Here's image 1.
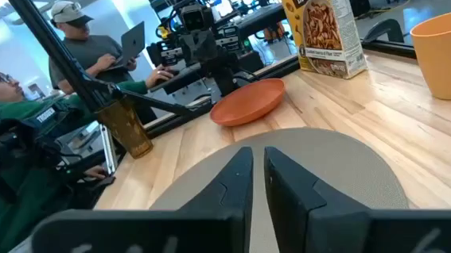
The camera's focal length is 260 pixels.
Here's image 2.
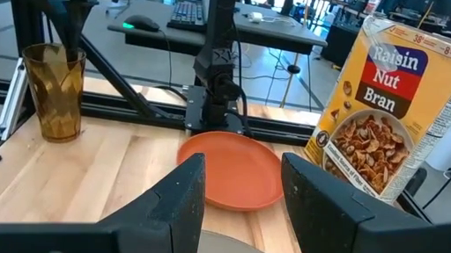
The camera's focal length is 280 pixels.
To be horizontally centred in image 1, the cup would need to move left.
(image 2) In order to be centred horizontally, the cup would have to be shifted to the right.
